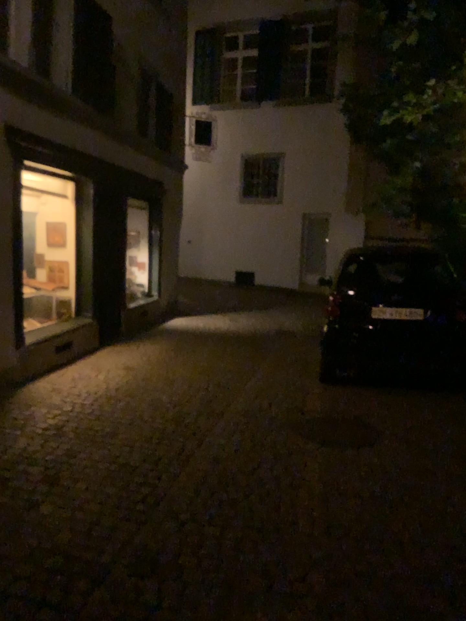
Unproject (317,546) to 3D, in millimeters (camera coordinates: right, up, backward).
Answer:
(443, -1248, -2695)

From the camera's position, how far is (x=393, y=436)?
4219 millimetres

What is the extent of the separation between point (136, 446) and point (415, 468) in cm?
200

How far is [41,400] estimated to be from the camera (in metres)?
4.73

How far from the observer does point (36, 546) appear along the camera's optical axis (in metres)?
2.61

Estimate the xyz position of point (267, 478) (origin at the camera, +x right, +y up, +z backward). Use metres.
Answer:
(0.23, -1.15, -3.46)

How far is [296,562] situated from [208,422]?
205 centimetres

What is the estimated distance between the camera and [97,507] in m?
3.00

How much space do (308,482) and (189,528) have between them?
93 centimetres

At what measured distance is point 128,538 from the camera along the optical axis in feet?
8.94

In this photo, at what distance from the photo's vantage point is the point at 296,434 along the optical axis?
4285 mm

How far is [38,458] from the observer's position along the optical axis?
140 inches

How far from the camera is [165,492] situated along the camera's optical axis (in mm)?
3234

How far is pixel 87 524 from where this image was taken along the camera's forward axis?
2826 millimetres

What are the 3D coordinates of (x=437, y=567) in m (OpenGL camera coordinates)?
(0.98, -1.26, -2.50)
